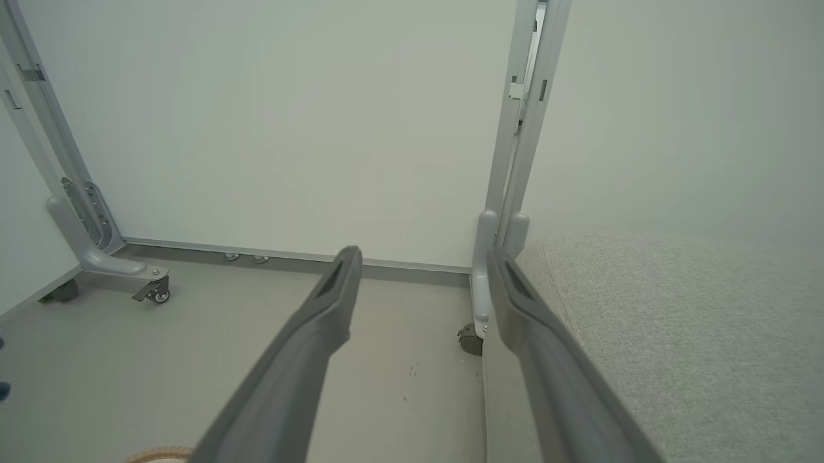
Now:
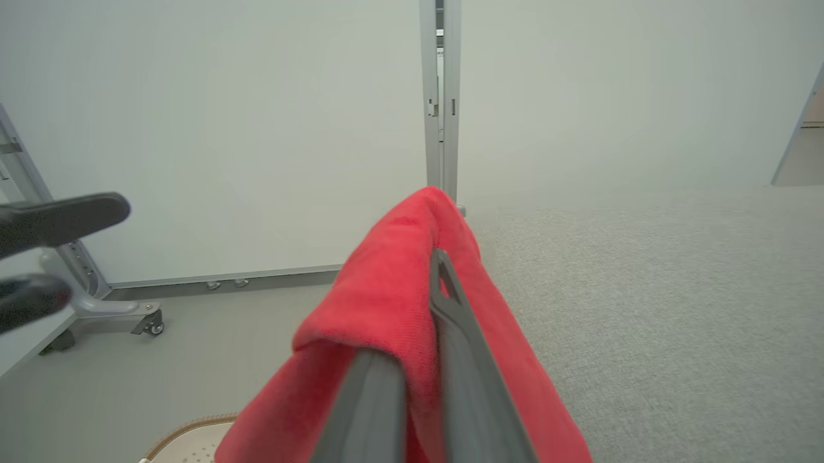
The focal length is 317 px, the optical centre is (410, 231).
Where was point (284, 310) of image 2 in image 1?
[300, 300]
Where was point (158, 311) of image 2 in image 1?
[165, 278]
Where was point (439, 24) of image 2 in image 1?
out of view
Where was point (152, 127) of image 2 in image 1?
[180, 70]
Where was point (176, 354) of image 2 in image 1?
[175, 330]
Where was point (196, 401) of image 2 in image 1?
[183, 394]
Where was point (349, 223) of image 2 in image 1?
[387, 214]
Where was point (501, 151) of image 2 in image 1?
[591, 156]
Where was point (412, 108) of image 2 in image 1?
[489, 86]
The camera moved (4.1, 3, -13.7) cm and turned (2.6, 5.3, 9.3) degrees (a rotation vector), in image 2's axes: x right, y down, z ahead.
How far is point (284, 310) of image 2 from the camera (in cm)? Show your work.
Same point in image 1: (300, 300)
Lens distortion: small
Without the rotation = (300, 300) rotated by (-2.6, -5.3, -9.3) degrees = (279, 338)
Parallax in y = 338 − 310 = 28 px
Pixels from centre = 338 − 231 = 107 px
Depth = (focal length × move down − pixels from centre × move ahead) / parallax = (317 × 3 − 107 × (-13.7)) / 28 = (951 − (-1465.9)) / 28 = 2416.9 / 28 = 86.3 cm
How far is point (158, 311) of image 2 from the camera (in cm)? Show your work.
Same point in image 1: (165, 278)
Lens distortion: small
Without the rotation = (165, 278) rotated by (-2.6, -5.3, -9.3) degrees = (125, 342)
Parallax in x = 125 − 158 = -33 px
Pixels from centre = 125 − 410 = -285 px
Depth = (focal length × move right − pixels from centre × move ahead) / parallax = (317 × 4.1 − (-285) × (-13.7)) / (-33) = (1299.7 − 3904.5) / (-33) = -2604.8 / (-33) = 78.9 cm
